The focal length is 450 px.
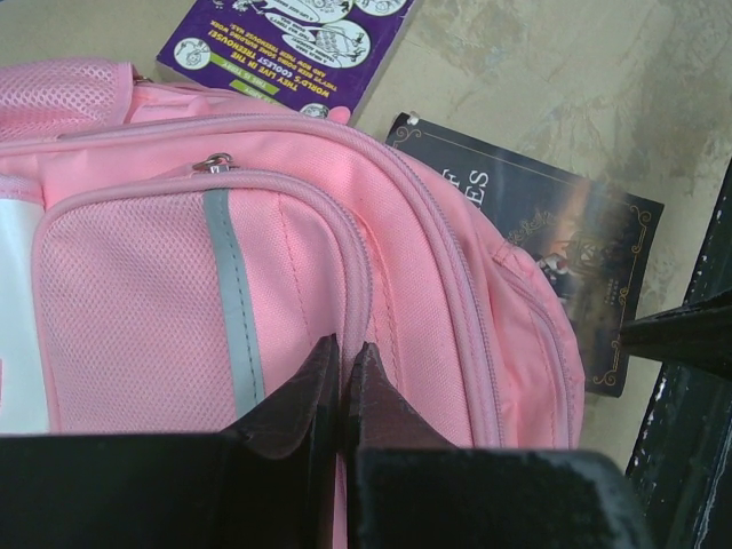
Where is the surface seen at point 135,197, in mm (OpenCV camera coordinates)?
(-88, -30, 163)

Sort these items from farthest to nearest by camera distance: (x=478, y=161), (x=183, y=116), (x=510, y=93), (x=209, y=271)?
(x=510, y=93) > (x=478, y=161) > (x=183, y=116) > (x=209, y=271)

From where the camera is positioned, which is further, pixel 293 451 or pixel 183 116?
pixel 183 116

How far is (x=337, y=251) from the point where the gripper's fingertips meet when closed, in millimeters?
34

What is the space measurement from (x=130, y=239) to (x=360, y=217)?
84mm

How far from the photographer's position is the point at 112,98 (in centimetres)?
19.0

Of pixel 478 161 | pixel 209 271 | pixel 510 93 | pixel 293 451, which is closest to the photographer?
pixel 293 451

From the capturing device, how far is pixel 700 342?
179 millimetres

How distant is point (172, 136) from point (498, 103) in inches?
10.38

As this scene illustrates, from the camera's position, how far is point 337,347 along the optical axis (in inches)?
5.38

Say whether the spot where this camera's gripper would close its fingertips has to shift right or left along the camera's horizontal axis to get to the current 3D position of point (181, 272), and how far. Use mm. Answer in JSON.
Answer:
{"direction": "left", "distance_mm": 61}

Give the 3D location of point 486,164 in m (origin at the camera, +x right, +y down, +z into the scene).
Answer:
(0.079, -0.080, 0.313)

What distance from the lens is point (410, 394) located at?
15.7 cm

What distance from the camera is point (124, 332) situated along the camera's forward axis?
0.537ft

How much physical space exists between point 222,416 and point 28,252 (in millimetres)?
104

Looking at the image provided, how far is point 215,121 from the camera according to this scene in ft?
0.579

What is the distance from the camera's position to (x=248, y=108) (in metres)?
0.194

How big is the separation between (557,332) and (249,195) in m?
0.178

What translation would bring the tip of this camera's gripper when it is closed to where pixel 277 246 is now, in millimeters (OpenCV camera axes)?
(-26, -36, 10)

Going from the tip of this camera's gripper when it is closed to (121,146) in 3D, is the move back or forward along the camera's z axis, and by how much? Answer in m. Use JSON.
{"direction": "forward", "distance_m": 0.031}

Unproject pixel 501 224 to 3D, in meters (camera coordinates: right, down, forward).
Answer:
(0.090, -0.037, 0.312)

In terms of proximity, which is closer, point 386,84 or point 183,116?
point 183,116

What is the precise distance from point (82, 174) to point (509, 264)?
0.675ft

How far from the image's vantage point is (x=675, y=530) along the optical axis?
1.045ft

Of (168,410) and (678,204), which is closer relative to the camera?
(168,410)

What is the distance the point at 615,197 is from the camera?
1.063 feet

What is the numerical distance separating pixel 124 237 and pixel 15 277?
0.173 ft
